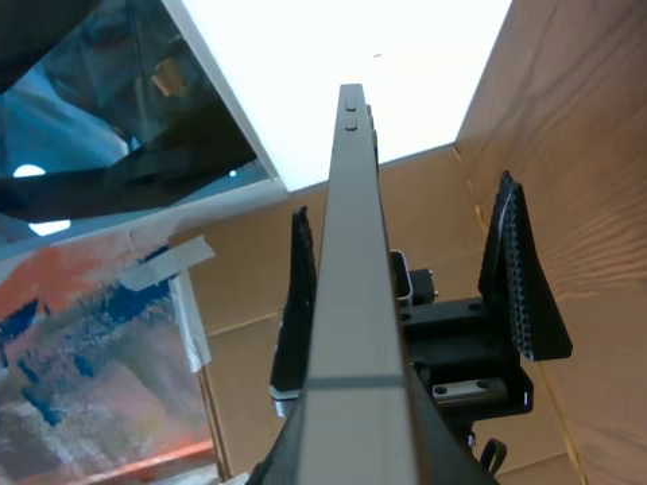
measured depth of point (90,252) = 0.891 m
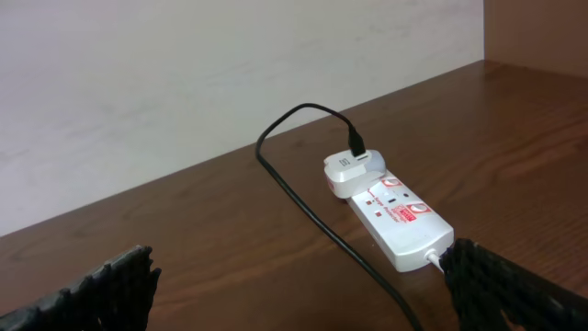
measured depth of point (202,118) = 0.582 m
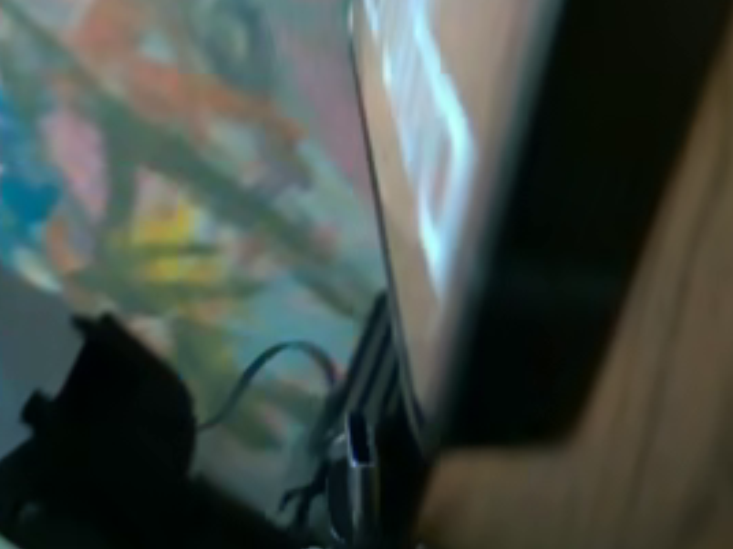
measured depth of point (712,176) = 0.390 m
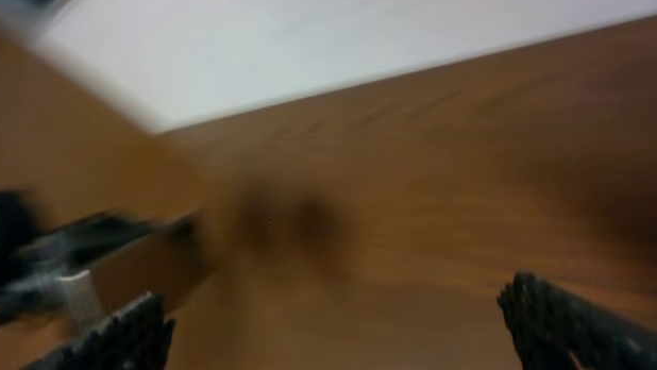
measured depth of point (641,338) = 0.061 m
